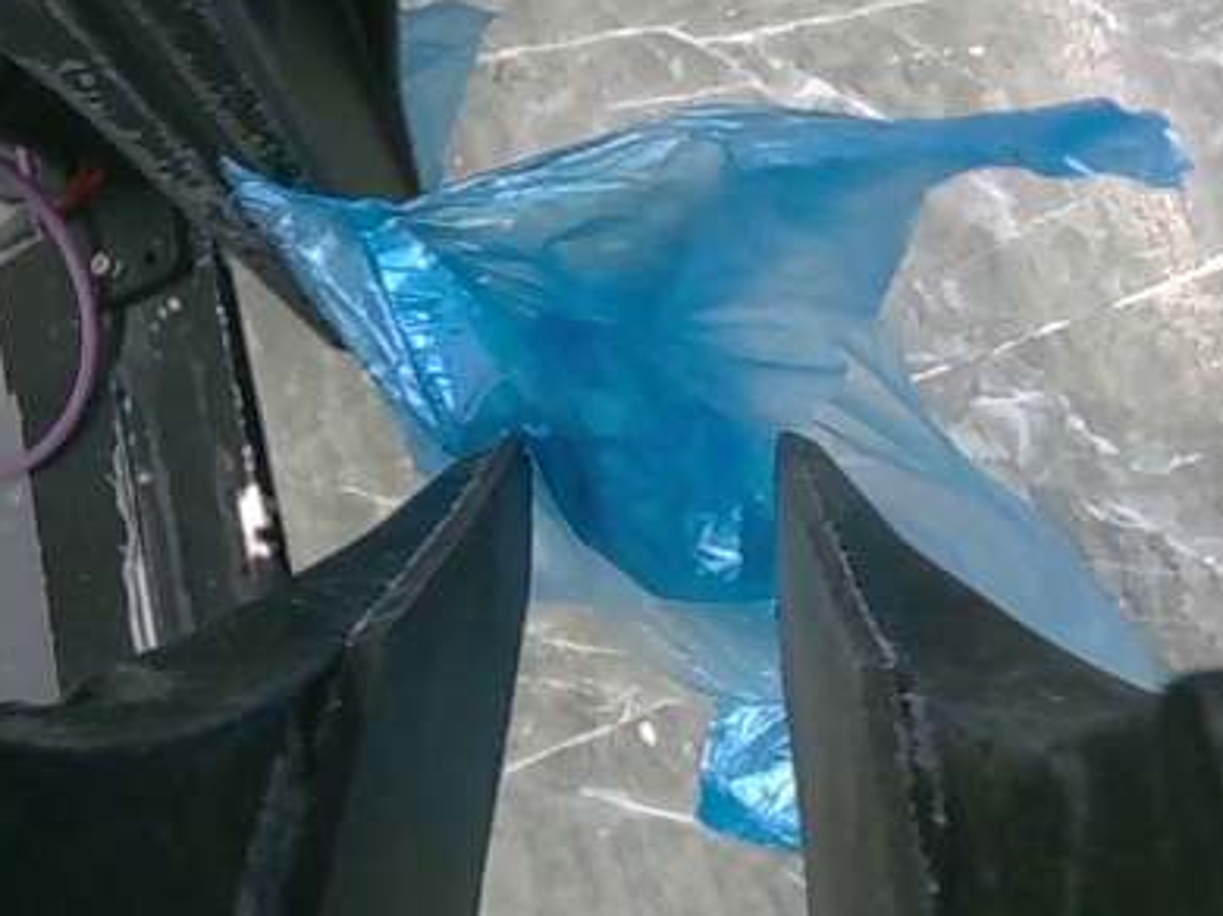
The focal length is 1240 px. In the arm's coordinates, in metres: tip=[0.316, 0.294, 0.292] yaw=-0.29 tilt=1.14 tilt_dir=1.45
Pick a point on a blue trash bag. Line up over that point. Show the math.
Blue trash bag: at (644, 302)
Where the gripper would land: (654, 468)
Error right in the image ≈ 0.003 m
Error up in the image ≈ 0.019 m
Image right, in the arm's axes = (cos(yaw), sin(yaw)) = (cos(-0.29), sin(-0.29)) = (0.958, -0.286)
Image up, in the arm's axes = (-sin(yaw), cos(yaw)) = (0.286, 0.958)
Move = error right · image right + error up · image up = 0.003 · (0.958, -0.286) + 0.019 · (0.286, 0.958) = (0.008, 0.017) m
Goal = tip + move = (0.316, 0.294) + (0.008, 0.017) = (0.324, 0.311) m
Length of the move = √(0.008² + 0.017²) = 0.019 m
Lined up already (within 0.02 m)? 0.019 < 0.02, so yes
